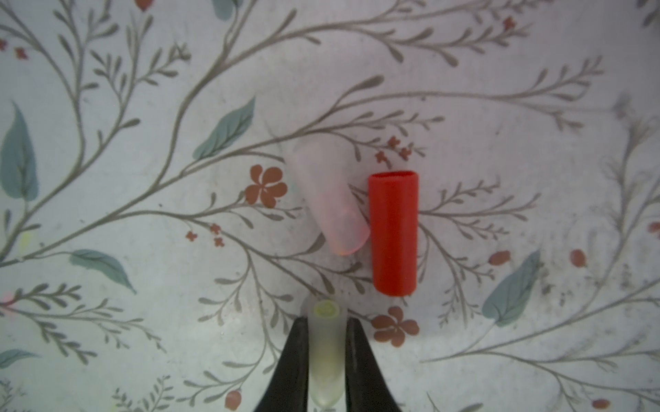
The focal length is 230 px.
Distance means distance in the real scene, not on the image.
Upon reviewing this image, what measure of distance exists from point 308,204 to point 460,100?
6.3cm

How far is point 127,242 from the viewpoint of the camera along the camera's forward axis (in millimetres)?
91

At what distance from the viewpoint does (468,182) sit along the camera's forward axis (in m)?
0.085

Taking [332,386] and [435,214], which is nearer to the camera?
[332,386]

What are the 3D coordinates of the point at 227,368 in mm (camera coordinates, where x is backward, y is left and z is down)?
(-102, 45, 70)

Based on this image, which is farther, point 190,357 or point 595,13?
point 190,357

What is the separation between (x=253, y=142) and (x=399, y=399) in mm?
122

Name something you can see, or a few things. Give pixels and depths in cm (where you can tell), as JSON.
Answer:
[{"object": "pinkish cap", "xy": [330, 203]}, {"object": "red cap", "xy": [392, 232], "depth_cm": 7.4}, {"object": "pale cap", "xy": [325, 359], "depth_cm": 7.3}]

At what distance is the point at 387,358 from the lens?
3.95 inches

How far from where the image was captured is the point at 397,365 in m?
0.101

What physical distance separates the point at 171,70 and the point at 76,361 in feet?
0.412

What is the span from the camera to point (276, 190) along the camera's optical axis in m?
0.086

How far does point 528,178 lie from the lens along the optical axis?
85 mm

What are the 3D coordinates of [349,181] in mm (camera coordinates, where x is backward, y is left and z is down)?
(-85, -8, -7)

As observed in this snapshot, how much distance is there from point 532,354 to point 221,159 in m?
0.150

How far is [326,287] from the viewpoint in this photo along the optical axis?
0.094 metres

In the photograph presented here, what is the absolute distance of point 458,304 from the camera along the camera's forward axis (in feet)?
0.311
